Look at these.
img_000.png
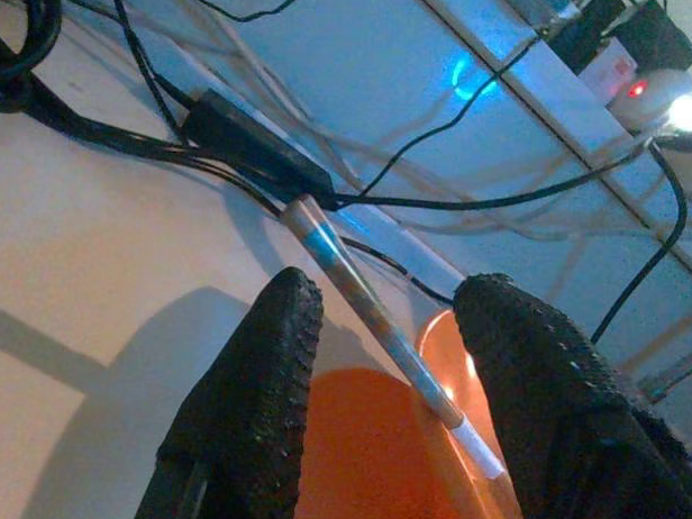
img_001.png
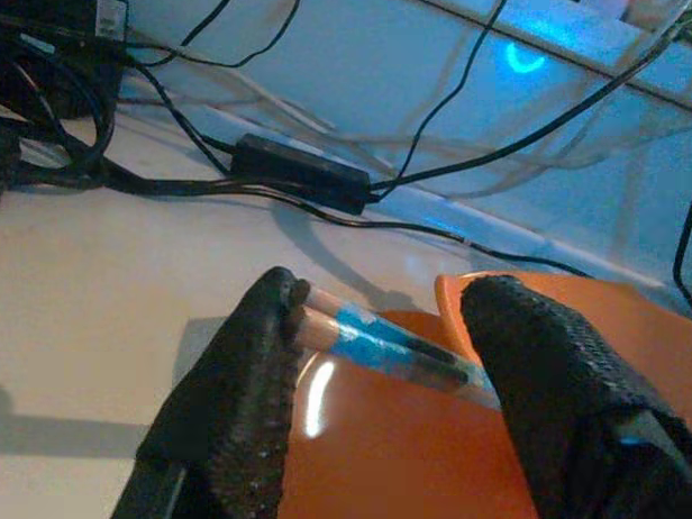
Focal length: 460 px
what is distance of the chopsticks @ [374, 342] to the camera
Estimated at 9.8 cm.

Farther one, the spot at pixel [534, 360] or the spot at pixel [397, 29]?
My answer is the spot at pixel [397, 29].

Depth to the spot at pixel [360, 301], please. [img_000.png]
Estimated at 13.2 cm.

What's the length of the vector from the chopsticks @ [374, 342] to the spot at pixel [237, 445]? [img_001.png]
Roughly 4.4 cm.

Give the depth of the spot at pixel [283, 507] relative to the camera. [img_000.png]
6.5 cm or so.

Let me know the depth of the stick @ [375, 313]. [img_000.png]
Close to 13.5 cm.

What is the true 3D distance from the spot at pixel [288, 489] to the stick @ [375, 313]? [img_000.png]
Estimated: 7.2 cm.

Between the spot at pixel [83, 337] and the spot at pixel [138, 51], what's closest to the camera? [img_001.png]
Pretty sure it's the spot at pixel [83, 337].

